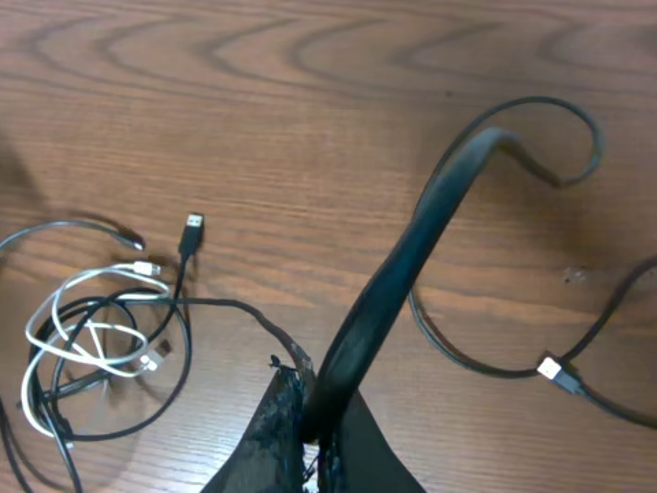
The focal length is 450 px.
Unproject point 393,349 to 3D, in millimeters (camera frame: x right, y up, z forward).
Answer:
(54, -87, 379)

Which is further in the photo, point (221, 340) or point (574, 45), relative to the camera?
point (574, 45)

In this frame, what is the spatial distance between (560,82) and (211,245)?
356 millimetres

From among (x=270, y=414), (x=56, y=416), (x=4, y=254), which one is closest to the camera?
(x=270, y=414)

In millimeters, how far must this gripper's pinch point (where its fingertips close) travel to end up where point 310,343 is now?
293

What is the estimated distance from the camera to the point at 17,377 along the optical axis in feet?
1.264

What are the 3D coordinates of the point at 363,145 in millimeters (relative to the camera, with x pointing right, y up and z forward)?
(32, 94, 416)

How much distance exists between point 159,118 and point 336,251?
0.220 meters

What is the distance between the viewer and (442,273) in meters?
0.391

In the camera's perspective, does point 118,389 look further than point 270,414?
Yes

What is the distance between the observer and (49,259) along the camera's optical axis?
40.6 cm

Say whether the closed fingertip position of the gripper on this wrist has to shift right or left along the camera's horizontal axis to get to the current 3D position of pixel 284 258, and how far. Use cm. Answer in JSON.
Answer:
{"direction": "left", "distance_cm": 3.4}

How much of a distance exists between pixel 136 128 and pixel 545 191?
0.388 metres

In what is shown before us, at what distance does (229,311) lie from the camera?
39.1cm

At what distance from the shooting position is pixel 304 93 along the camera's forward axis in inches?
16.86

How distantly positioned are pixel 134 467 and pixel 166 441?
0.112 ft

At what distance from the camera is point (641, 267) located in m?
0.385

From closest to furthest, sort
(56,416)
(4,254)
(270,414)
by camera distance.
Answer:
(270,414), (56,416), (4,254)

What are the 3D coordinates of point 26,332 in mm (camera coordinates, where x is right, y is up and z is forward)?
(-277, -79, 389)

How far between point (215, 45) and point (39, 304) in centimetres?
30.5

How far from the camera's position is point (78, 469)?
0.369 meters

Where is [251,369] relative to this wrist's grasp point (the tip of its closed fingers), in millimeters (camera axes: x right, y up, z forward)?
(-61, -71, 286)

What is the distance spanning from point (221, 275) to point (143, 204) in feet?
0.343

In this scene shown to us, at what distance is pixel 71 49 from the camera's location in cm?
44.8

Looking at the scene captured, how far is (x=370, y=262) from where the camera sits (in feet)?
1.295

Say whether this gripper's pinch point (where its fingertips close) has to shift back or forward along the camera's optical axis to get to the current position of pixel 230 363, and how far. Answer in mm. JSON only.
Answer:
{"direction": "forward", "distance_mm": 287}

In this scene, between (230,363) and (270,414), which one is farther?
(230,363)
